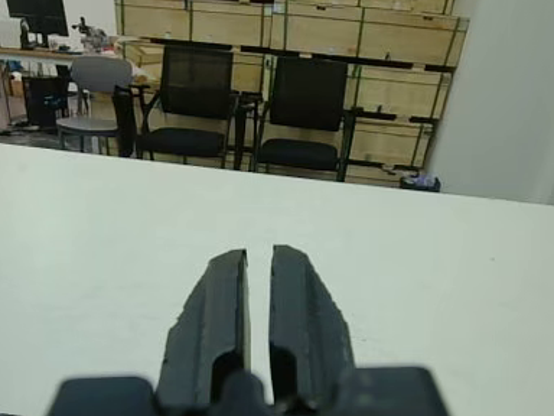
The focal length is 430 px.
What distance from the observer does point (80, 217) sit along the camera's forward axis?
44.0 cm

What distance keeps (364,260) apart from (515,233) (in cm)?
23.8

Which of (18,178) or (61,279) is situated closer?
(61,279)

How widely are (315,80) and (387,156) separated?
0.69 meters

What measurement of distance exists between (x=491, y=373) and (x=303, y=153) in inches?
87.16

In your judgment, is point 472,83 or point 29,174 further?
point 472,83

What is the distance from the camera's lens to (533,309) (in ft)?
1.19

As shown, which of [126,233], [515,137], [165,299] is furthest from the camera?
[515,137]

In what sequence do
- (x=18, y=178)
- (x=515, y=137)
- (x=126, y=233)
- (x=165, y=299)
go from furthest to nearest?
(x=515, y=137) > (x=18, y=178) > (x=126, y=233) > (x=165, y=299)

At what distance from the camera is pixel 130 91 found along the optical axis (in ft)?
7.67

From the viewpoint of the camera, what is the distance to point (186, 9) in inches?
114.17

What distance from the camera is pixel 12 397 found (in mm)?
208

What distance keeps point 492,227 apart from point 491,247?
70 millimetres

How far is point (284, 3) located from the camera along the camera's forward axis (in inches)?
109.89

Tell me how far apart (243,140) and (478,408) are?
2436 millimetres

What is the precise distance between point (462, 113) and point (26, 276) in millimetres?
2727

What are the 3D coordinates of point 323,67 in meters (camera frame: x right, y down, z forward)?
(0.262, -0.788, 2.615)

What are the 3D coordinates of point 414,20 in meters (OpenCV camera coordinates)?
(0.796, -1.069, 2.735)

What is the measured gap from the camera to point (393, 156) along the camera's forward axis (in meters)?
2.90

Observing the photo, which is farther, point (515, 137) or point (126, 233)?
point (515, 137)

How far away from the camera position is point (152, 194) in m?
0.53

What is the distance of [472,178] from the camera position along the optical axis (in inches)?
104.05

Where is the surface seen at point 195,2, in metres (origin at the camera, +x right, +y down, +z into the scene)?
(-0.514, -1.266, 2.881)
